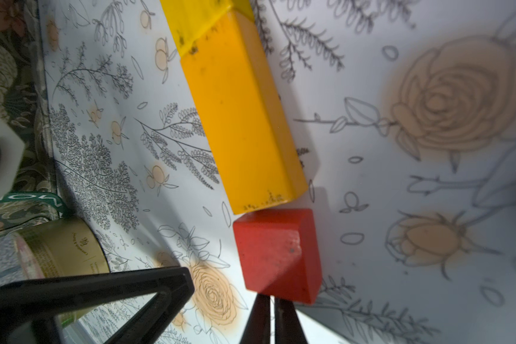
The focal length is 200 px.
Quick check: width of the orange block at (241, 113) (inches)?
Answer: About 1.2 in
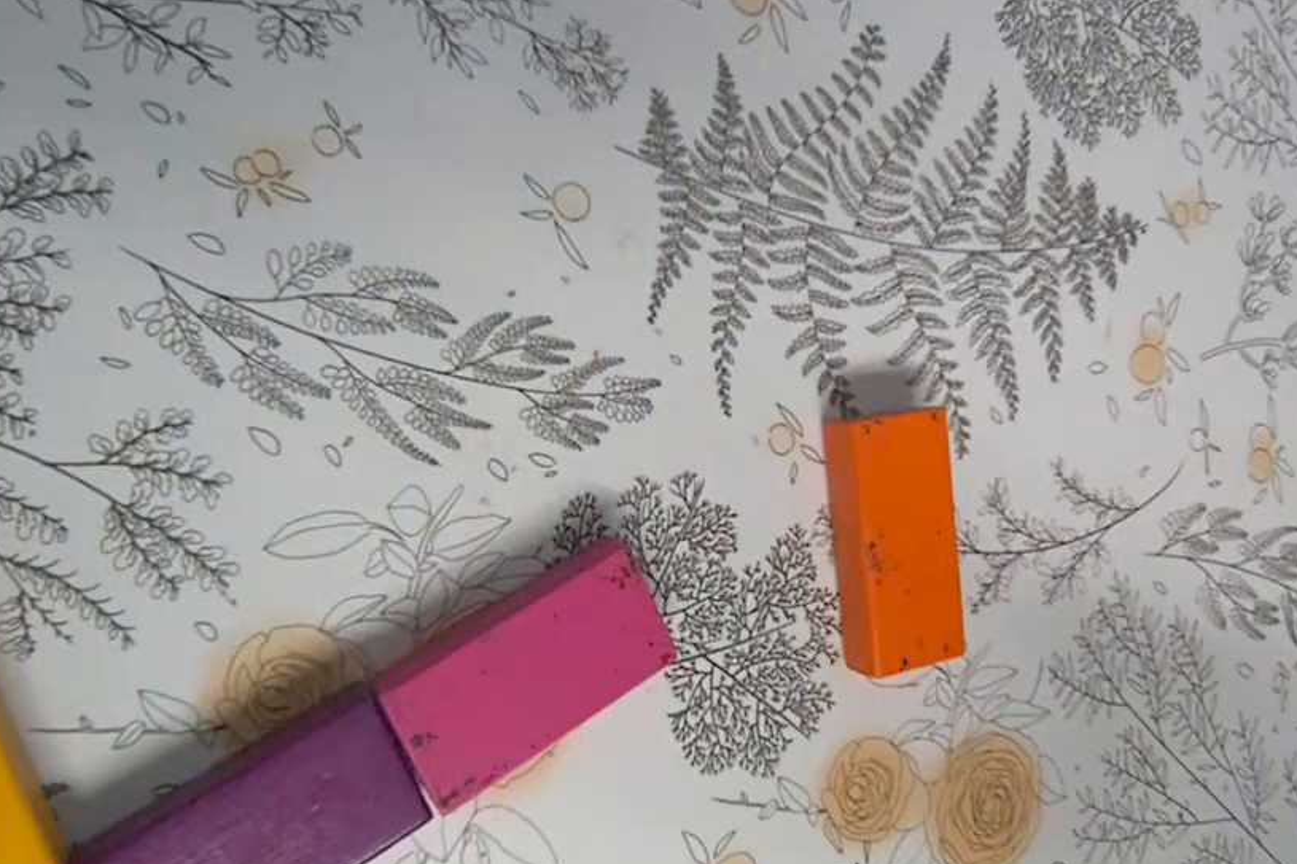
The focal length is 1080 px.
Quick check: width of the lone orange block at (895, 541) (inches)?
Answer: About 1.2 in
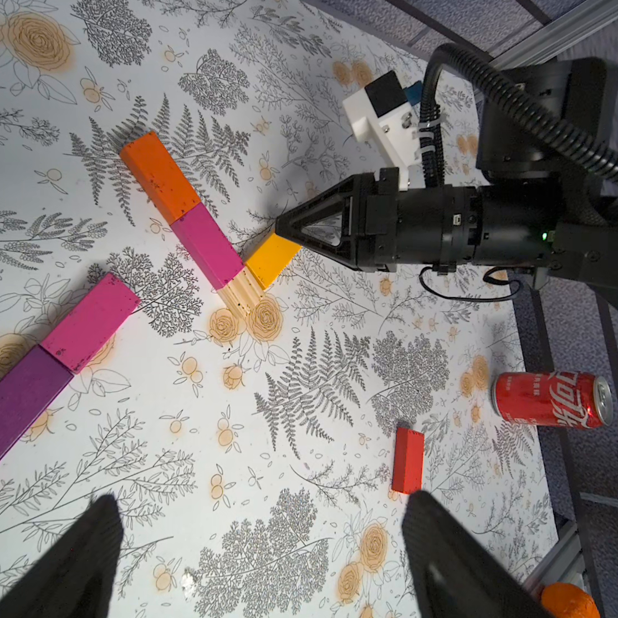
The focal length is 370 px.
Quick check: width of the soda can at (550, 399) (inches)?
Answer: About 2.5 in
